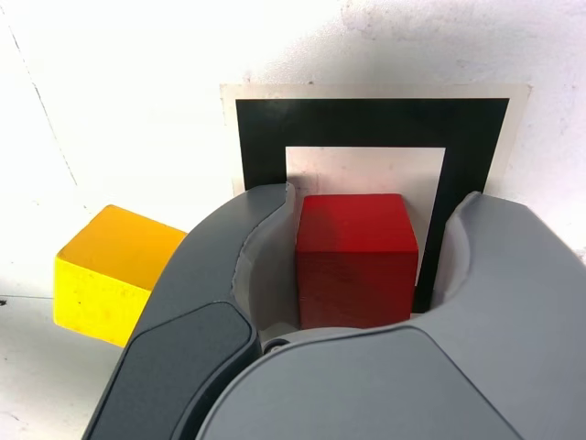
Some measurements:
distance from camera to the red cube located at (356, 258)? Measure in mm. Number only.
117

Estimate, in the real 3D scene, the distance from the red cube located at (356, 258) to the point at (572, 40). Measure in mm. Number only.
98

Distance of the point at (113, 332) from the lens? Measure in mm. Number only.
149

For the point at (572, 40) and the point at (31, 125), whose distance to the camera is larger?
point at (31, 125)

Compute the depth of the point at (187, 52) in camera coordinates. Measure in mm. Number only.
126

